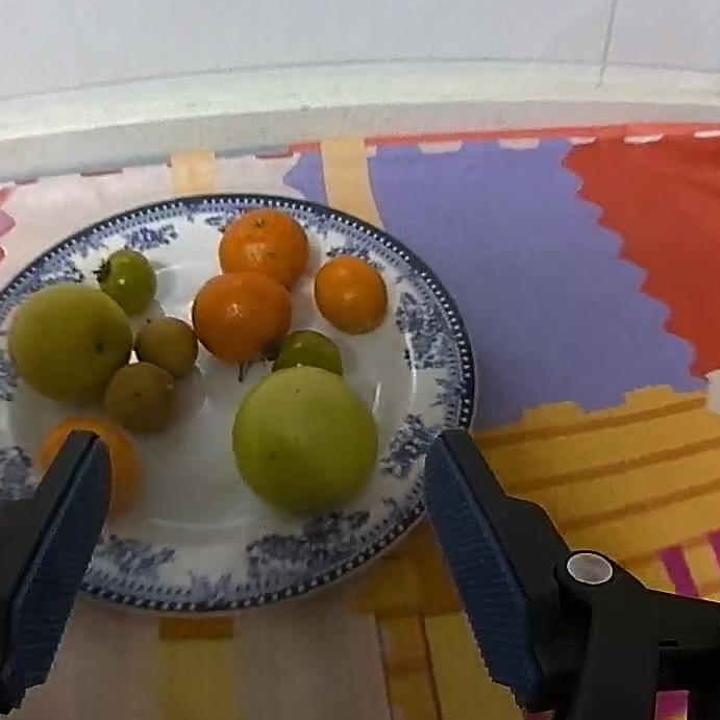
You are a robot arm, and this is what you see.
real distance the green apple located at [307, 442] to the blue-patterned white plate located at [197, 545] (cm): 5
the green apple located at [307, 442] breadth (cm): 5
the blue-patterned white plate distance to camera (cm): 20
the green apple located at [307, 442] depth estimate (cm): 20
